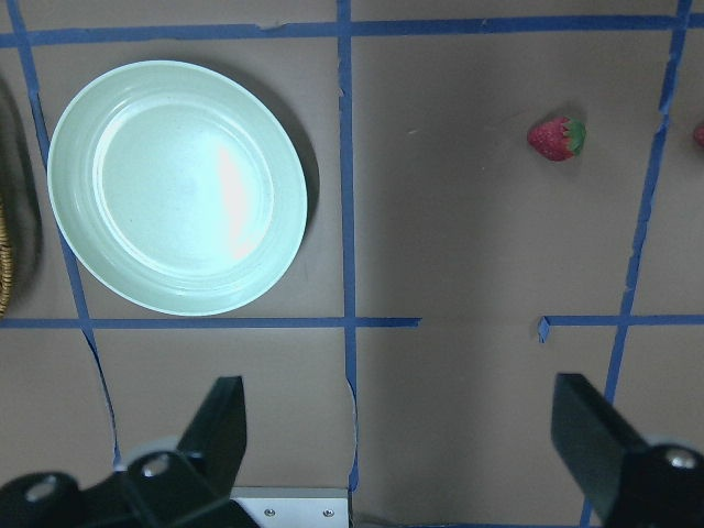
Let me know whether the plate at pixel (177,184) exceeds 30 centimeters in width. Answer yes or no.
no
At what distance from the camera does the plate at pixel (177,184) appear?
The camera is separated from the plate at pixel (177,184) by 40.8 centimeters.
